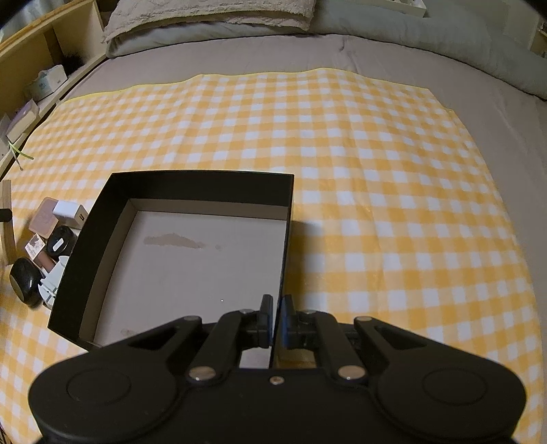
Judging by eye, the point at (154, 277) is 9.2 inches from the camera.
Judging by eye, the point at (366, 102) is 15.4 inches from the camera.
Judging by eye, the point at (263, 214) is 10.2 inches from the camera.
Judging by eye, the point at (390, 354) is 2.6 inches from the camera.
Judging by eye, the point at (200, 145) is 13.7 inches from the camera.
Judging by eye, the point at (209, 200) is 9.9 inches from the camera.
The point at (298, 21) appears at a camera distance of 21.2 inches.
The distance separating the point at (366, 102) and the point at (209, 200) is roughly 13.2 inches.
